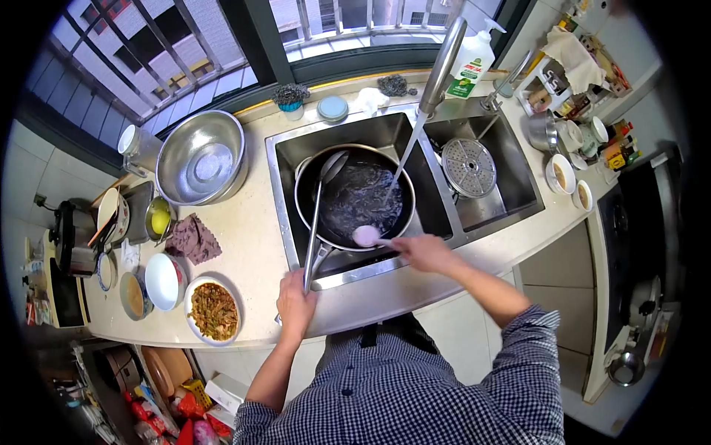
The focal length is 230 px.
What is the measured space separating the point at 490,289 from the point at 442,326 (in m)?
1.105

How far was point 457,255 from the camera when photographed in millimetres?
345

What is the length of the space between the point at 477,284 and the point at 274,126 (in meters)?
0.591

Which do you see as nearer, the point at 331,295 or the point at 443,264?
the point at 443,264

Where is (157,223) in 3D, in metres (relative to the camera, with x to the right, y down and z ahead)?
(-0.531, 0.025, 0.471)

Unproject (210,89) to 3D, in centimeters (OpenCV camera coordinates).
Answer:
(-48.0, -43.3, 60.1)

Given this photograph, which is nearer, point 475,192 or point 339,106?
point 339,106

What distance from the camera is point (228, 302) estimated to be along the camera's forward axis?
1.496 feet

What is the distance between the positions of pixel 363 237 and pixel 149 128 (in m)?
0.900

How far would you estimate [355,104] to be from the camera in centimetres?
56.6

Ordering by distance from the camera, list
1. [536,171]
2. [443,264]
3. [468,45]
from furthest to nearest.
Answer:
[536,171] → [468,45] → [443,264]

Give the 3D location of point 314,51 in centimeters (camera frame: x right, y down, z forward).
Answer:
(-11.2, -53.9, 61.3)

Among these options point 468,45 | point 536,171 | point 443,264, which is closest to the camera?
point 443,264

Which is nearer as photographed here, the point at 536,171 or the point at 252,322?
the point at 252,322

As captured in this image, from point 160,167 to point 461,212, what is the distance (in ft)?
3.014

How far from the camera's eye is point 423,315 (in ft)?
3.973

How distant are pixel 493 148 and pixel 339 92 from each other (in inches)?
22.20

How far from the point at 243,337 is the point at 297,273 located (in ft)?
0.755

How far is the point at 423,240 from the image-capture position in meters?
0.386

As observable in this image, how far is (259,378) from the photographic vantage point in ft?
1.017

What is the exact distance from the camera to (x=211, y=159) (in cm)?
49.8

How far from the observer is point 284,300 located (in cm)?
39.9

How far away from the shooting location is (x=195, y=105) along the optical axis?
0.581 meters
